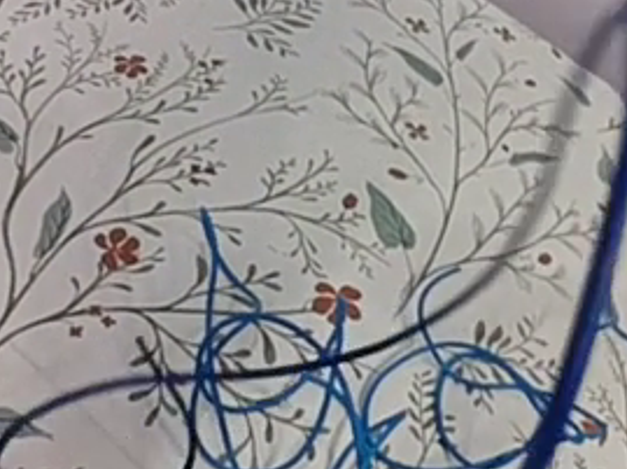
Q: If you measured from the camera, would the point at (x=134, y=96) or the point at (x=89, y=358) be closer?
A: The point at (x=89, y=358)
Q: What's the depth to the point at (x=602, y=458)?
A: About 263 millimetres
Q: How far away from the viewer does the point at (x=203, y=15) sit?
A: About 346 millimetres
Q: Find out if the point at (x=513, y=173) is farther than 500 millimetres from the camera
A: No
